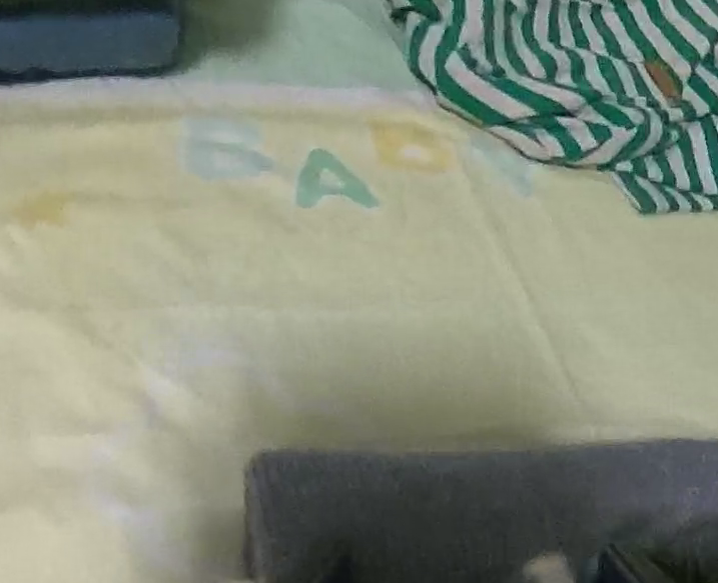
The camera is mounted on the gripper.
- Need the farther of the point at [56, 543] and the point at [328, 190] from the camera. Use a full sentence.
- Seen from the camera, of the point at [56, 543] and the point at [328, 190] the further one is the point at [328, 190].
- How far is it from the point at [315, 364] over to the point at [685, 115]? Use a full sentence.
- Between the point at [315, 364] and the point at [685, 115], the distance is 27.0 cm.
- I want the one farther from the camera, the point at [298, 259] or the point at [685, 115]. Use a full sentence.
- Looking at the point at [298, 259] and the point at [685, 115], the one further back is the point at [685, 115].
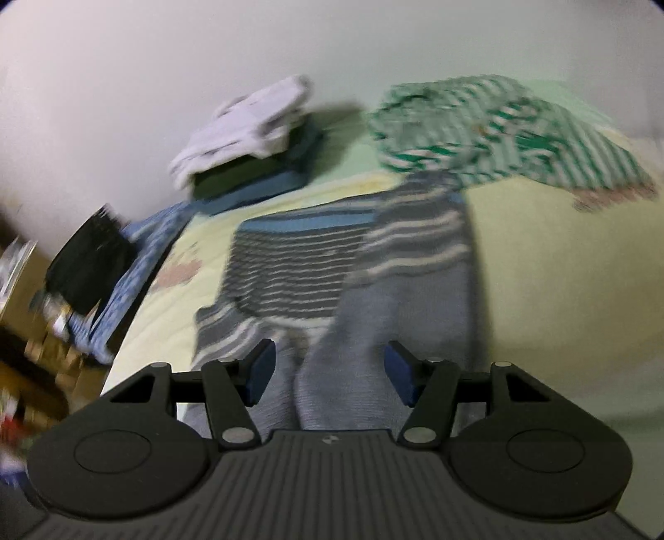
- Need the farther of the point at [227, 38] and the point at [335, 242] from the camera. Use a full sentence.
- Seen from the camera, of the point at [227, 38] and the point at [335, 242] the further one is the point at [227, 38].
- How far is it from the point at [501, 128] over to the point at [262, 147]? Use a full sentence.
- Between the point at [501, 128] and the point at [262, 147], the distance is 30.6 cm.
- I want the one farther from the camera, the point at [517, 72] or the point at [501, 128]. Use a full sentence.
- Looking at the point at [517, 72] and the point at [501, 128], the one further back is the point at [517, 72].
